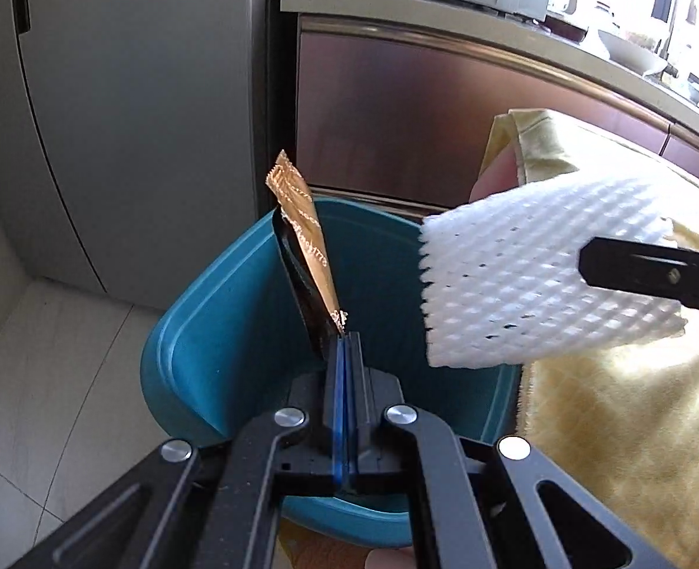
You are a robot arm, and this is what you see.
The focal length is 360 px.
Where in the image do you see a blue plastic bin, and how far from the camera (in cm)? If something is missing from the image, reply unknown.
[219, 342], 23.7 centimeters
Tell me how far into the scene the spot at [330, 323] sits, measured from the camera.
about 12.4 centimeters
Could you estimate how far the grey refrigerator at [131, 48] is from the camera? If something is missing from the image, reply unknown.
about 39.6 centimeters
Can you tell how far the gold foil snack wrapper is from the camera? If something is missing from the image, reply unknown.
about 12.6 centimeters
